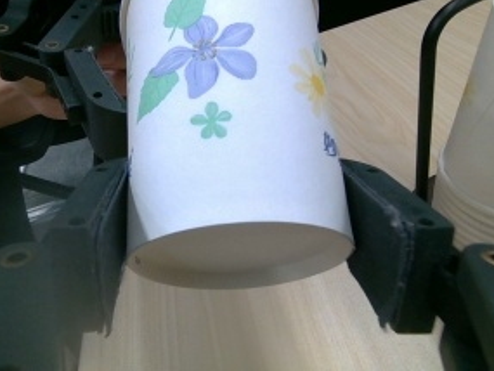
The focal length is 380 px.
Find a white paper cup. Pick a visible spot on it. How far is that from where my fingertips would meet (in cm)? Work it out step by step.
Where the fingertips would meet: pixel (228, 184), depth ≈ 11.2 cm
White paper cup: pixel (238, 221), depth ≈ 6.8 cm
Forward = object depth - fingertip depth = 6.8 - 11.2 = -4.4 cm
Right of the fingertips ≈ -0.2 cm
Down from the fingertips ≈ 0.4 cm
Total distance = √(forward² + right² + down²) = √((-4.4)² + (-0.2)² + 0.4²) = 4.4 cm
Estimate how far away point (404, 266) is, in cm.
6.9
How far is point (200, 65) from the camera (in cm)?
7.9
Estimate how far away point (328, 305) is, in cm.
20.8
